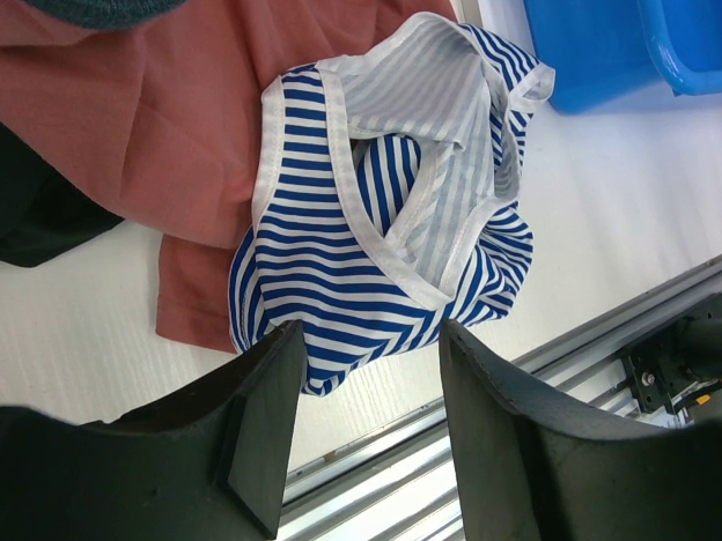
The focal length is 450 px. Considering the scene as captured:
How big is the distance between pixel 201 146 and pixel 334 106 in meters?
0.08

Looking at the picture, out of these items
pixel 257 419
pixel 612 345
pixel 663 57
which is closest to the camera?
pixel 257 419

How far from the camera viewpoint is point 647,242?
1.586 ft

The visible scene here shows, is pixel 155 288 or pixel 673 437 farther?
pixel 155 288

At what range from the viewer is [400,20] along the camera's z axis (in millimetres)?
361

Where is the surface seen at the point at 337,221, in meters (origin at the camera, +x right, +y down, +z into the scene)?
(-0.013, -0.027, 0.254)

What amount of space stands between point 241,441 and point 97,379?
8.63 inches

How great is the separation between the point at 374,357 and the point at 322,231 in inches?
2.93

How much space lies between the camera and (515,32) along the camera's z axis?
0.43 m

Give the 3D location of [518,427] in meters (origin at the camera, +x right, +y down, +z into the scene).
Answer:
(0.024, 0.023, 0.067)

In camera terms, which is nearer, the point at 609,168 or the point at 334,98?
the point at 334,98

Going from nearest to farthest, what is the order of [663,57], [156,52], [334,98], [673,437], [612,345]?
[673,437] → [156,52] → [334,98] → [663,57] → [612,345]

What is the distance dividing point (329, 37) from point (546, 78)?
0.654 feet

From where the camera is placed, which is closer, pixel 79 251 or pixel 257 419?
pixel 257 419

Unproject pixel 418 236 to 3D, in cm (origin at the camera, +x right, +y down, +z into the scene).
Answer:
(3.2, -1.9, 25.6)

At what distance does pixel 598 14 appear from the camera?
1.186ft

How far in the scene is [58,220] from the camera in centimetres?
21.8

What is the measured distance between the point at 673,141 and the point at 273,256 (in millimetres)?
524

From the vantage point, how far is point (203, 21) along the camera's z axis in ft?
0.74

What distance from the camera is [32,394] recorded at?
0.24 meters

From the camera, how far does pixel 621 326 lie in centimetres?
45.2

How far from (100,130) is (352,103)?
0.485ft

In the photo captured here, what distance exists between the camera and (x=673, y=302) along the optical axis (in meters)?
0.49
